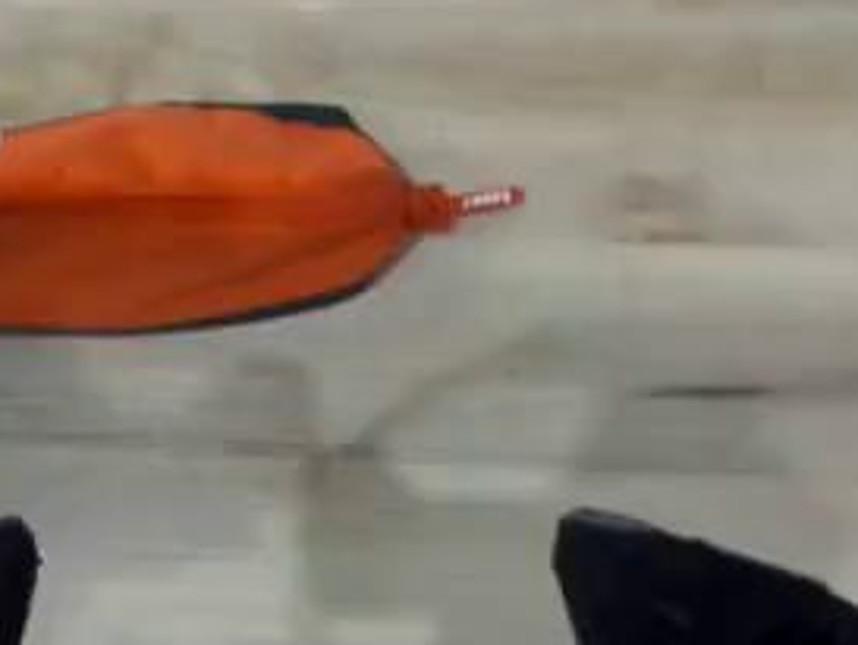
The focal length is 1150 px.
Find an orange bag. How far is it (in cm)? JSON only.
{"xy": [158, 215], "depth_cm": 39.2}
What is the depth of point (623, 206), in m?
0.461
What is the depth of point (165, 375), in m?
0.483
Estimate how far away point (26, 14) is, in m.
0.483
